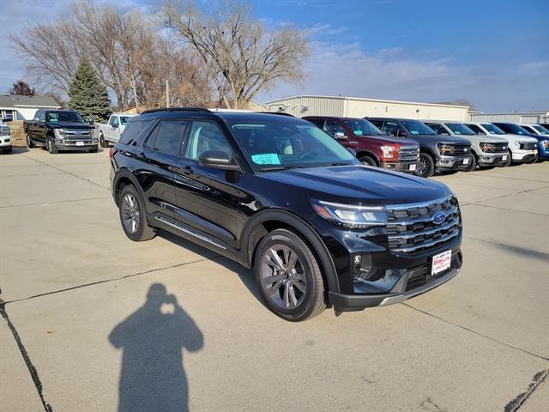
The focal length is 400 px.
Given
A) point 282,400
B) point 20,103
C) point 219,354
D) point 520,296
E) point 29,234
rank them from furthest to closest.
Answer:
1. point 20,103
2. point 29,234
3. point 520,296
4. point 219,354
5. point 282,400

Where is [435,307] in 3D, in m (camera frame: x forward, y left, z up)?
(3.75, -1.50, -0.95)

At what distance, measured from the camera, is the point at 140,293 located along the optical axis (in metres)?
3.91

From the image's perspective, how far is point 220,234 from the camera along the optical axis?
395cm

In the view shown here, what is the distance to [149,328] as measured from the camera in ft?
10.7

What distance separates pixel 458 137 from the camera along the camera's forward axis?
13586 millimetres

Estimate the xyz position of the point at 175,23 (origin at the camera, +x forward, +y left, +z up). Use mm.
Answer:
(39562, 9772, 17978)

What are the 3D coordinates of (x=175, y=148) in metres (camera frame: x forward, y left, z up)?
(4.58, 1.13, 0.65)

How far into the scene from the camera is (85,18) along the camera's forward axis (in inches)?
1766

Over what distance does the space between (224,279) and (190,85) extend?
1472 inches

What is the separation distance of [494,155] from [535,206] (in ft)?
22.1

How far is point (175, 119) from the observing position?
4.75 m

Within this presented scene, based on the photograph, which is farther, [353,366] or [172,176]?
[172,176]

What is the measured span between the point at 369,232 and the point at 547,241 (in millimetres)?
4492

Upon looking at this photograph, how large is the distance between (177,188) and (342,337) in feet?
7.76

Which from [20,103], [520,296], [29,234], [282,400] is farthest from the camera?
[20,103]

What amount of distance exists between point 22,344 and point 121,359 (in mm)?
822

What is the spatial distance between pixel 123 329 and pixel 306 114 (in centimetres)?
3667

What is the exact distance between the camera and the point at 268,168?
375cm

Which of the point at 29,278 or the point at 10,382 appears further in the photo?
the point at 29,278

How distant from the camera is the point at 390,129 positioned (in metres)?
13.8

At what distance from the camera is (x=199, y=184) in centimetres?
410

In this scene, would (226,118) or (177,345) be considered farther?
(226,118)
